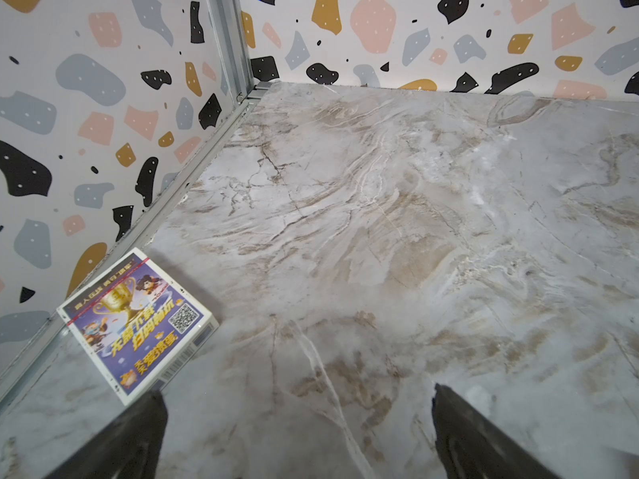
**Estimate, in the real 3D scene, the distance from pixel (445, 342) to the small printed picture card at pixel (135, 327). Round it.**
0.19m

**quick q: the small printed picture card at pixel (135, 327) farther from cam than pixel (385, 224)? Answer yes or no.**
no

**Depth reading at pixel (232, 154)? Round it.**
0.31m

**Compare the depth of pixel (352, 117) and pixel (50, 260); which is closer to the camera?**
pixel (50, 260)

